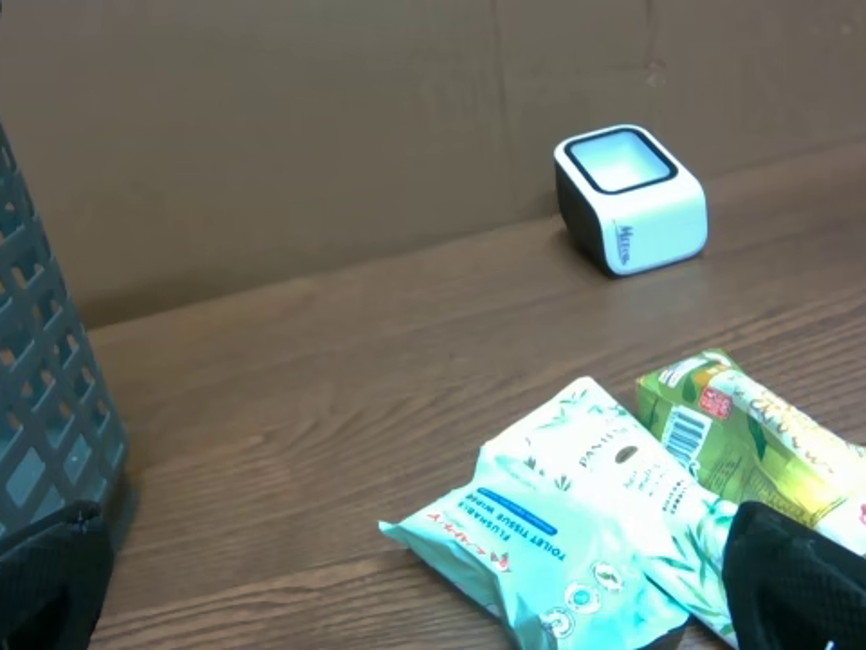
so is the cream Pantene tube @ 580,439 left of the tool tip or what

Nope

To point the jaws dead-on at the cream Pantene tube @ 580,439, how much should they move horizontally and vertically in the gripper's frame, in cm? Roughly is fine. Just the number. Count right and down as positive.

[9, 11]

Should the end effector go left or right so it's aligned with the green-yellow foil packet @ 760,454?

right

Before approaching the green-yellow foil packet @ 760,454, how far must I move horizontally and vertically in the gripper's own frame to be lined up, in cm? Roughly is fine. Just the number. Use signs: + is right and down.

[15, 9]

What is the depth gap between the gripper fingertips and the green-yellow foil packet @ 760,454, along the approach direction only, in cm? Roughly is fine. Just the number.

13

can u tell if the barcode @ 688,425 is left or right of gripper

right

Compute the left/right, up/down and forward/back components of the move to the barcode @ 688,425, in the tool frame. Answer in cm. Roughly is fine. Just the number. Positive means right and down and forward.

[14, 10, 17]

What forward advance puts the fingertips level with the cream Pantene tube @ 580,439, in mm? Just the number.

169

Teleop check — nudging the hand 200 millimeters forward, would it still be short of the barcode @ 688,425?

Nope

